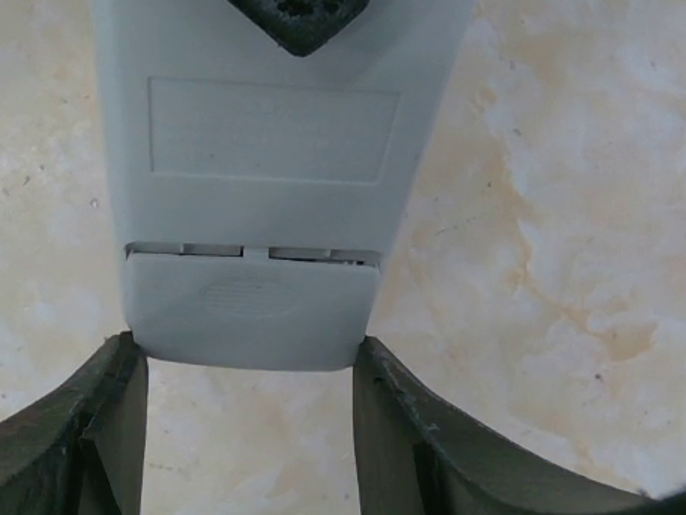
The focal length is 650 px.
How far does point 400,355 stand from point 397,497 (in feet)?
0.47

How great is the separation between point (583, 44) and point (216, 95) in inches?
6.69

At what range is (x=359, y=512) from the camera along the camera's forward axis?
0.25 metres

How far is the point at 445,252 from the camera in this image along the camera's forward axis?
23.3 cm

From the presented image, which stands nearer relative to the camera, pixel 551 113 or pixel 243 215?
pixel 243 215

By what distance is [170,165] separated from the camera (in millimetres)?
102

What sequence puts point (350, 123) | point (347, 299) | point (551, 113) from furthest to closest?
point (551, 113) > point (347, 299) > point (350, 123)

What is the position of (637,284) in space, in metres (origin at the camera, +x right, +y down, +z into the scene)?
(0.106, 0.010, 0.250)

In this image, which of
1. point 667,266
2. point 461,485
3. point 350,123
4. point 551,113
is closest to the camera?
point 461,485

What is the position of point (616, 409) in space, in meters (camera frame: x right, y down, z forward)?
(0.103, 0.058, 0.260)

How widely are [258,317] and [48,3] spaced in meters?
0.13

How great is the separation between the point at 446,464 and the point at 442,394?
0.17m

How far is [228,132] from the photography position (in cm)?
9.9

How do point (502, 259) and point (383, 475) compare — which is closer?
point (383, 475)

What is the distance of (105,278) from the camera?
21.2 cm

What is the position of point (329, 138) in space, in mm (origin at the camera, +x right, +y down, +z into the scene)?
(-2, -18, 101)

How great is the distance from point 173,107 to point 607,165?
0.18 meters

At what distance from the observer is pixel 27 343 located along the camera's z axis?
21.2 centimetres

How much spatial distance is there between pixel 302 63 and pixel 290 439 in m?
0.17

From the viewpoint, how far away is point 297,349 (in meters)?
0.13

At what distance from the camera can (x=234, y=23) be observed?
87 mm

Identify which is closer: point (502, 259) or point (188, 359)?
point (188, 359)

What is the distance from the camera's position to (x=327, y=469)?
0.24 m
